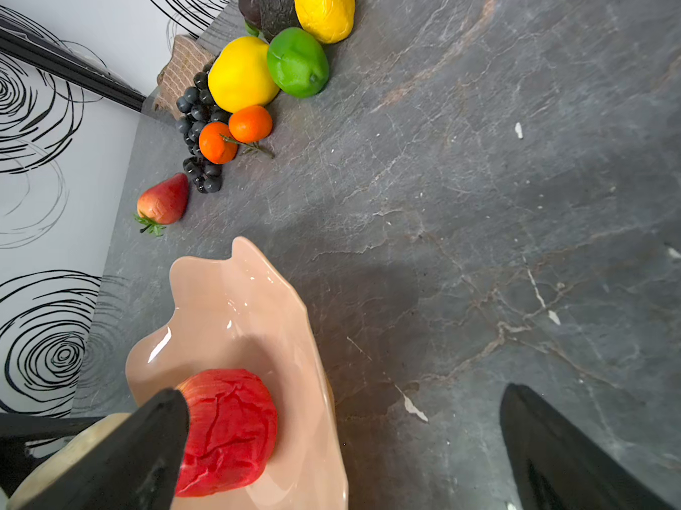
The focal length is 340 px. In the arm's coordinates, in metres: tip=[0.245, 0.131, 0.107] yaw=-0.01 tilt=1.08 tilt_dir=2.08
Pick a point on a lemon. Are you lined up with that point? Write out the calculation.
Lemon: at (241, 82)
Spot straight below the gripper: (480, 384)
Gap right in the picture ≈ -0.176 m
Gap up in the picture ≈ 0.251 m
Picture right, in the arm's axes = (cos(yaw), sin(yaw)) = (cos(-0.01), sin(-0.01)) = (1.000, -0.010)
Picture up, in the arm's axes = (-sin(yaw), cos(yaw)) = (0.010, 1.000)
Move = gap right × picture right + gap up × picture up = -0.176 × (1.000, -0.010) + 0.251 × (0.010, 1.000) = (-0.173, 0.253) m
Target = tip + move = (0.245, 0.131) + (-0.173, 0.253) = (0.072, 0.384) m
Distance to move = √((-0.173)² + 0.253²) = 0.306 m
Lined up (within 0.02 m)? 0.306 ≥ 0.02, so no
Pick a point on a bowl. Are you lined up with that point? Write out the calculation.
Bowl: at (241, 322)
Spot straight below the gripper: (480, 384)
Gap right in the picture ≈ -0.177 m
Gap up in the picture ≈ 0.038 m
Picture right, in the arm's axes = (cos(yaw), sin(yaw)) = (cos(-0.01), sin(-0.01)) = (1.000, -0.010)
Picture up, in the arm's axes = (-sin(yaw), cos(yaw)) = (0.010, 1.000)
Move = gap right × picture right + gap up × picture up = -0.177 × (1.000, -0.010) + 0.038 × (0.010, 1.000) = (-0.177, 0.040) m
Target = tip + move = (0.245, 0.131) + (-0.177, 0.040) = (0.068, 0.171) m
Distance to move = √((-0.177)² + 0.040²) = 0.181 m
Lined up (within 0.02 m)? 0.181 ≥ 0.02, so no
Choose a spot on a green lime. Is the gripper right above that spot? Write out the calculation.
Green lime: at (298, 63)
Spot straight below the gripper: (480, 384)
Gap right in the picture ≈ -0.096 m
Gap up in the picture ≈ 0.225 m
Picture right, in the arm's axes = (cos(yaw), sin(yaw)) = (cos(-0.01), sin(-0.01)) = (1.000, -0.010)
Picture up, in the arm's axes = (-sin(yaw), cos(yaw)) = (0.010, 1.000)
Move = gap right × picture right + gap up × picture up = -0.096 × (1.000, -0.010) + 0.225 × (0.010, 1.000) = (-0.094, 0.226) m
Target = tip + move = (0.245, 0.131) + (-0.094, 0.226) = (0.151, 0.357) m
Distance to move = √((-0.094)² + 0.226²) = 0.245 m
Lined up (within 0.02 m)? 0.245 ≥ 0.02, so no
